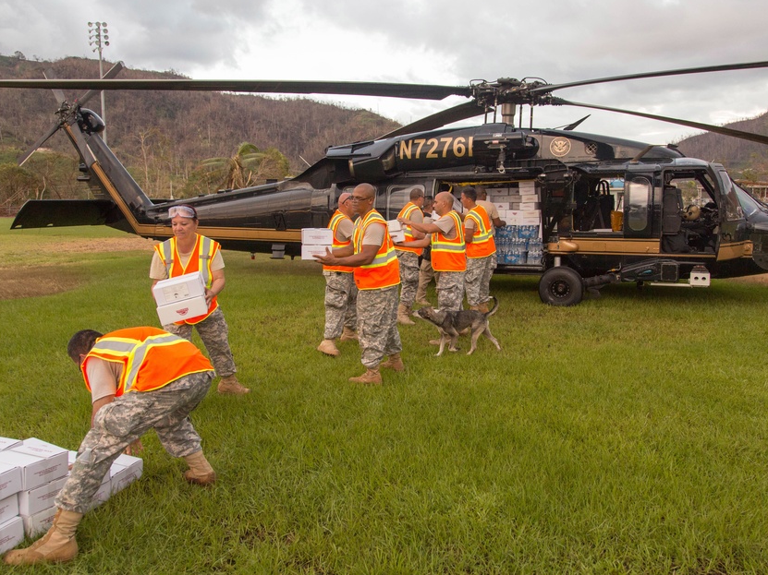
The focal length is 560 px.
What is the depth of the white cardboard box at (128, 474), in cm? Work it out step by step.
Opposite edges: (122, 454), (122, 490)
True span ≈ 23.3 cm
Apparent span = 490 - 454 = 36 px
Distance = focal length * true span / apparent span = 560 * 23.3 / 36 = 362.4 cm
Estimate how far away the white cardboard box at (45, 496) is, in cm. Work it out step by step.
Opposite edges: (18, 498), (66, 481)
True span ≈ 29.0 cm
Apparent span = sqrt((66 - 18)^2 + (498 - 481)^2) = 51 px
Distance = focal length * true span / apparent span = 560 * 29.0 / 51 = 318.4 cm
